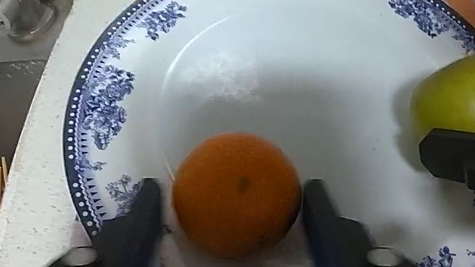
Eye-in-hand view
Someone wants to drag the small orange located at (237, 186) to the green apple located at (473, 94). Do they drag it right or left in the picture?
Answer:
right
Moving the green apple located at (473, 94) toward the blue-rimmed white plate located at (310, 54): is that a move to the left or to the right in this view?
Answer:
left
If the small orange located at (237, 186) is your reference, is the green apple located at (473, 94) up or down in this image?
Answer:
up
To put the blue-rimmed white plate located at (310, 54) at the small orange located at (237, 186), which way in the frame must it move? Answer with up or down.
Answer:
down
Check this for me: is the small orange located at (237, 186) wider than 2.7in?
Answer:
no
versus the green apple located at (473, 94), is the blue-rimmed white plate located at (310, 54) farther or closer in camera depth?
Answer:
farther
